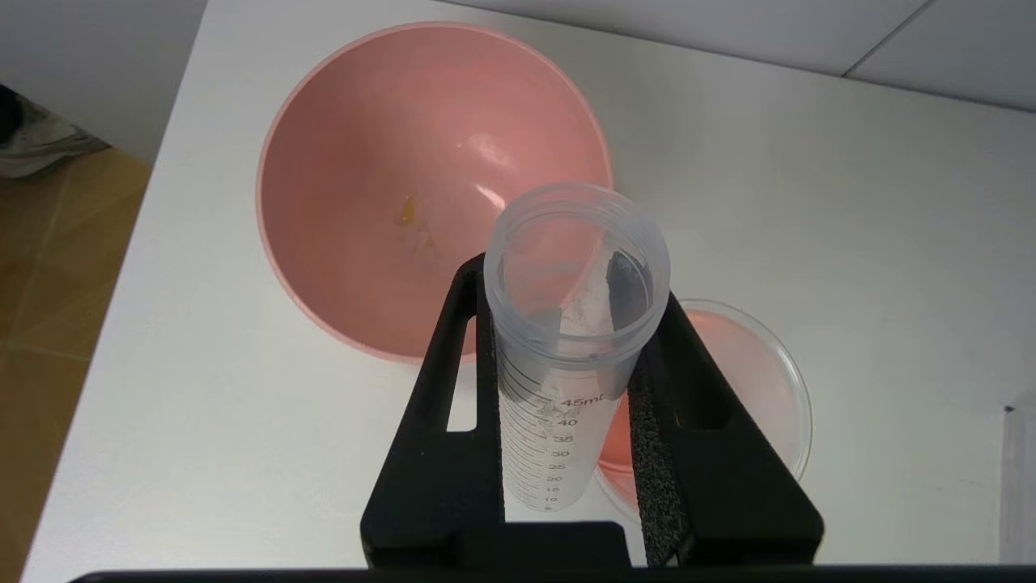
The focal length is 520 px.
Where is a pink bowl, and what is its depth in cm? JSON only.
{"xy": [437, 120], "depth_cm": 27.1}
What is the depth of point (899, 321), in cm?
28.8
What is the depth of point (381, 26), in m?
0.308
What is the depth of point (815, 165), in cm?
30.0
